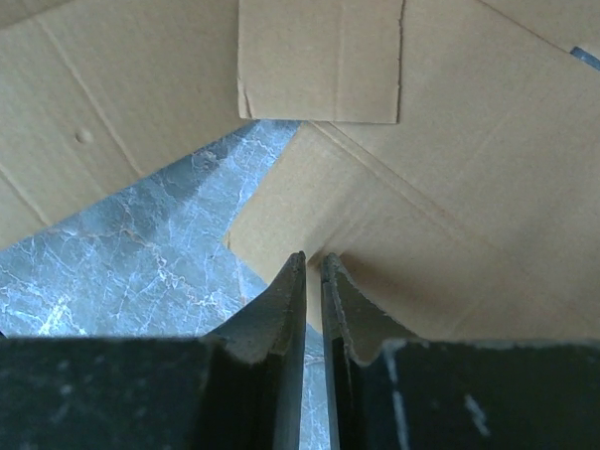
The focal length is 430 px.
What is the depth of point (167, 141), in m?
0.158
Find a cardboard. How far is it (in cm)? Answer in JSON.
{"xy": [321, 18], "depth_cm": 14.9}
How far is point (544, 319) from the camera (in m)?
0.135
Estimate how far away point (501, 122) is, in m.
0.136
